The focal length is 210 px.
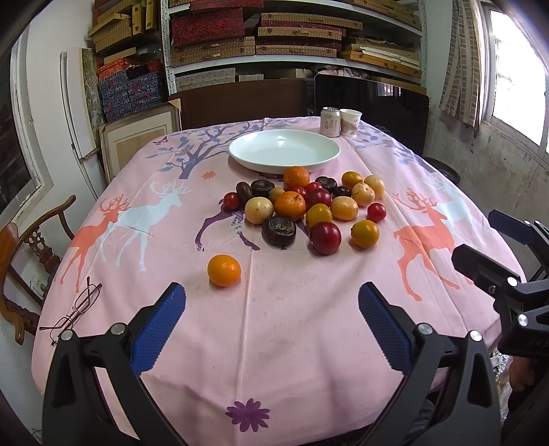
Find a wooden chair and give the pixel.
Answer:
(8, 245)

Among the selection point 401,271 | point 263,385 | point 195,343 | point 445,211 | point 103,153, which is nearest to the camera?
point 263,385

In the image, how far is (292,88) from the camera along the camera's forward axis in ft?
3.726

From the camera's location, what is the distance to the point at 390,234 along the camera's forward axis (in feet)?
0.916

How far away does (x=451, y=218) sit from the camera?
0.978 feet

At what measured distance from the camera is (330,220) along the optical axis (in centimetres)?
27.8

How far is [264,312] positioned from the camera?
203 mm

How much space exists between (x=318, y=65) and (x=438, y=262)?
4.841 ft

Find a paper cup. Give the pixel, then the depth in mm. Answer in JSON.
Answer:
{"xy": [350, 123], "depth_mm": 568}

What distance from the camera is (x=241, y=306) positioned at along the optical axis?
20.9cm

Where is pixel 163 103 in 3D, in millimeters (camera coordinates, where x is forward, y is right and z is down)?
(1045, -679, -775)

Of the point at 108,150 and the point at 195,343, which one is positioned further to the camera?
the point at 108,150

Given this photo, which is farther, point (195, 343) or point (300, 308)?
point (300, 308)

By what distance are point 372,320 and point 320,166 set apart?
34.1 cm

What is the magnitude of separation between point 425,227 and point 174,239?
15.75 inches

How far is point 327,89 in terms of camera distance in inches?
42.37

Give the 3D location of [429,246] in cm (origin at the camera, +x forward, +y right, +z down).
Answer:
(25.4, 24.1, 3.0)

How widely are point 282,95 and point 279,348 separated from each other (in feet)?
4.478

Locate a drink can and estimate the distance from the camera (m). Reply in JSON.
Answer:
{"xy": [330, 121], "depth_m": 0.568}

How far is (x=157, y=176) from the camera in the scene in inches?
17.15

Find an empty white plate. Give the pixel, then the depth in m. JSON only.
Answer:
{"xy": [284, 151], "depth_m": 0.496}
